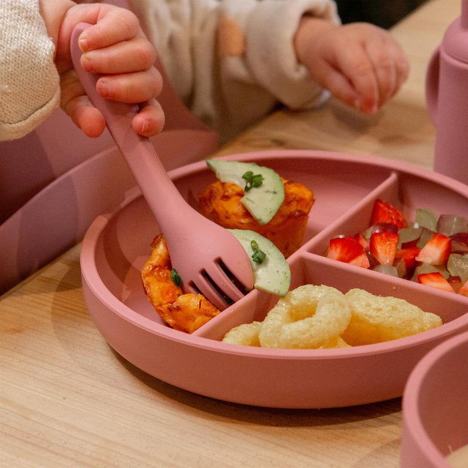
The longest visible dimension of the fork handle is 8.5 centimetres.
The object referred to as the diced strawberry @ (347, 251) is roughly 1.8 centimetres long.
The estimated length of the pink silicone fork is 12.6 centimetres.
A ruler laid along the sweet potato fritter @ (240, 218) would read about 4.7 centimetres.
